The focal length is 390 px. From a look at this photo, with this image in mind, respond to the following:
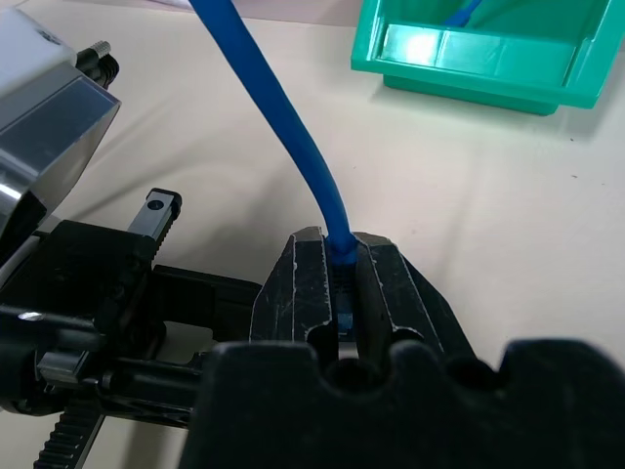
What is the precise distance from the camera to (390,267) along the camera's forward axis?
0.267 feet

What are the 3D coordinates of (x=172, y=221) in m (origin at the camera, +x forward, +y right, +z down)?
(0.145, -0.050, -0.005)

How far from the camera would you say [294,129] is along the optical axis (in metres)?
0.080

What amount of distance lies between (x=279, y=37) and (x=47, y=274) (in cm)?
23.2

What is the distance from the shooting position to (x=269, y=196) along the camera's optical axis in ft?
0.619

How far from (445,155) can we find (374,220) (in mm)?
51

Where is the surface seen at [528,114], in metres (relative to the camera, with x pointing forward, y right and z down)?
(0.197, 0.115, -0.062)

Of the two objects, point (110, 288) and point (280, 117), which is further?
point (110, 288)

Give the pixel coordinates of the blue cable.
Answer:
(293, 126)

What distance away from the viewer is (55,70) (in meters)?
0.074

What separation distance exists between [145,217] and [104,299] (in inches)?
1.58

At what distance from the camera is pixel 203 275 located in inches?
5.34

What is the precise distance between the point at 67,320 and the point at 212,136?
0.482ft

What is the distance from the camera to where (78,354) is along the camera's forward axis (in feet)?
0.332

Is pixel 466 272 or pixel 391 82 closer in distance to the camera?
pixel 466 272

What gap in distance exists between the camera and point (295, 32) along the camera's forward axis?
0.901 ft

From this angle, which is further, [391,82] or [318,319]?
[391,82]

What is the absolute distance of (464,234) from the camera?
161 millimetres
